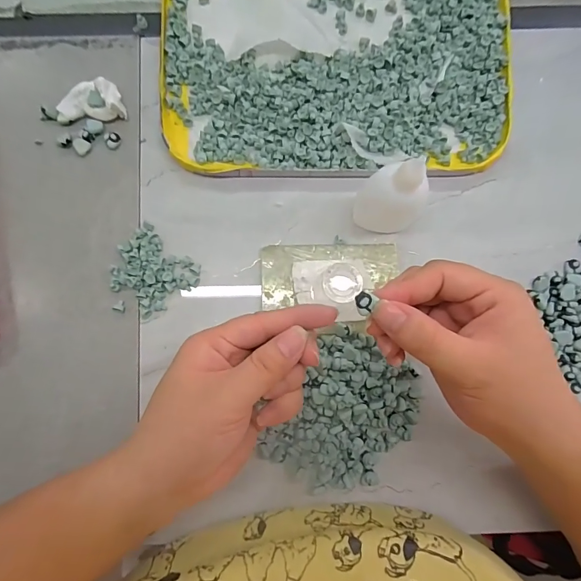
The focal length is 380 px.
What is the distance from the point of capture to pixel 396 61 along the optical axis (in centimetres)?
30.3

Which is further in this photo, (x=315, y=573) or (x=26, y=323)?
(x=26, y=323)

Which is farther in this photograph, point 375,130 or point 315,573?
point 375,130

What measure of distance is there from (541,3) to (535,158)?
0.461ft

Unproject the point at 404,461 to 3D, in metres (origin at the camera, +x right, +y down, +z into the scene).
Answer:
(0.085, 0.129, 0.280)

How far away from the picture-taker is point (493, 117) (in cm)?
30.7

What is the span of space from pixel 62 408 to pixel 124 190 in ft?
0.57

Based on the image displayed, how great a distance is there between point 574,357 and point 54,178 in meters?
0.43

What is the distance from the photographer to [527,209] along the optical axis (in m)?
0.31

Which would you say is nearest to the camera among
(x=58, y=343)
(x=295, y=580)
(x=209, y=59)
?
(x=295, y=580)

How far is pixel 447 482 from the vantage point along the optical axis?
0.28 metres

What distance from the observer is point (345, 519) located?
0.25m

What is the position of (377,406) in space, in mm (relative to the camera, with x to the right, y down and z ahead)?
(62, 84, 270)

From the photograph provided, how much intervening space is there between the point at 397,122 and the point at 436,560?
294 millimetres

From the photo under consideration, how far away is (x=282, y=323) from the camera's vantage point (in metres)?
0.21

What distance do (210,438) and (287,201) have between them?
0.19 metres

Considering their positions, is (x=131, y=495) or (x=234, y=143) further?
(x=234, y=143)

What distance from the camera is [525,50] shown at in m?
0.33

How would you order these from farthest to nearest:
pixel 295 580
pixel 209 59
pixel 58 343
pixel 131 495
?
pixel 209 59, pixel 58 343, pixel 295 580, pixel 131 495

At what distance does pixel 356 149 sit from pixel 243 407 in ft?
0.69

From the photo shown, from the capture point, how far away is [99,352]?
0.28 meters

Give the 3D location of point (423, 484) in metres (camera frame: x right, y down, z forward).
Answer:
(0.100, 0.147, 0.282)

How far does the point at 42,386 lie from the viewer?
0.28 meters
